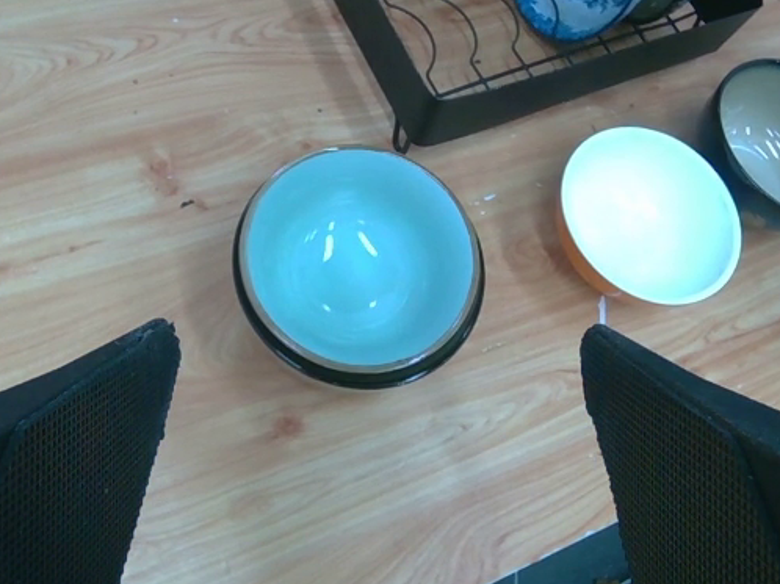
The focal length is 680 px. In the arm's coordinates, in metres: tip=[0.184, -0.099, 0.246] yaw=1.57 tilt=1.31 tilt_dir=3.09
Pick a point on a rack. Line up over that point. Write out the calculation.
Rack: at (472, 72)
Where the gripper would land: (297, 465)
Offset right in the image ≈ 0.106 m
Offset up in the image ≈ 0.274 m
Image right, in the arm's axes = (cos(yaw), sin(yaw)) = (cos(1.57), sin(1.57)) = (0.001, 1.000)
Image up, in the arm's axes = (-sin(yaw), cos(yaw)) = (-1.000, 0.001)
Move = offset right × image right + offset up × image up = 0.106 × (0.001, 1.000) + 0.274 × (-1.000, 0.001) = (-0.274, 0.106) m
Target = tip + move = (0.184, -0.099) + (-0.274, 0.106) = (-0.090, 0.007) m
Distance to move = √((-0.274)² + 0.106²) = 0.294 m
Lined up to begin with (within 0.02 m)? 0.294 ≥ 0.02, so no
